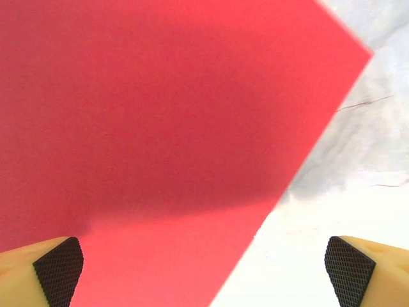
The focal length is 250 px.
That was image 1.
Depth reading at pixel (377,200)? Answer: 0.14 metres
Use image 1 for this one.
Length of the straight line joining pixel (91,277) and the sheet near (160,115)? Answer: 0.08 metres
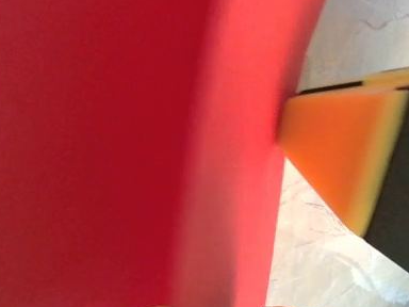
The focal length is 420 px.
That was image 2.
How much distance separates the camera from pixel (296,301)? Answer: 0.19 metres
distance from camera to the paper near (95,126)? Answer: 0.08 metres
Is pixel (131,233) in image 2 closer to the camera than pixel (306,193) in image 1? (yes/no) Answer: Yes
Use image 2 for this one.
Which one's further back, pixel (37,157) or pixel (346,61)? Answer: Pixel (346,61)
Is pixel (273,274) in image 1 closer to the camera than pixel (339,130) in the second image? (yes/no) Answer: No
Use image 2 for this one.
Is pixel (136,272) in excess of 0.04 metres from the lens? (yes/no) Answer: Yes
